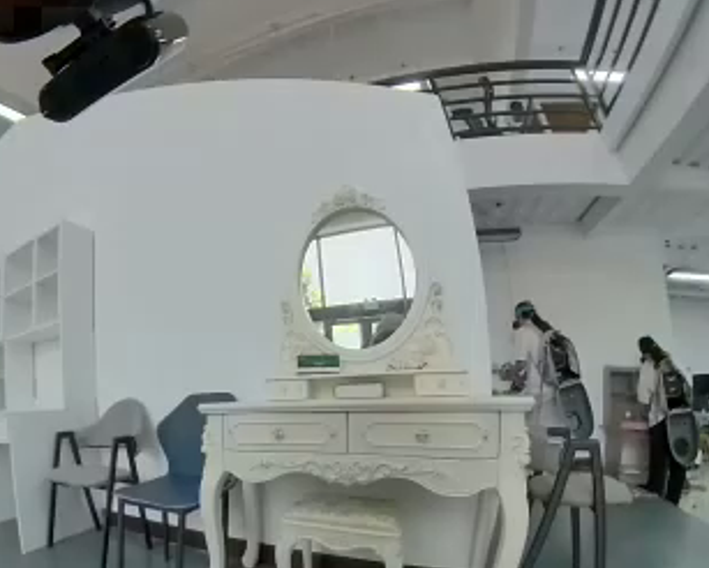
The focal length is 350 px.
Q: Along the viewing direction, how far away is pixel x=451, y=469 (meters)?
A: It's roughly 0.848m from the lens.
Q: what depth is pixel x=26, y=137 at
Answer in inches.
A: 81.7in from the camera.
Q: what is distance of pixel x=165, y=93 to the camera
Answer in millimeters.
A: Estimated at 1850mm.
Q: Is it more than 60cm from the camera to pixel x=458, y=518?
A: Yes.
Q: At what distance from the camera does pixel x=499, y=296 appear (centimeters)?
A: It's 239.3cm away.
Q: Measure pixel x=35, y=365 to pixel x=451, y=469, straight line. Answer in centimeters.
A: About 221.3cm, straight-line.
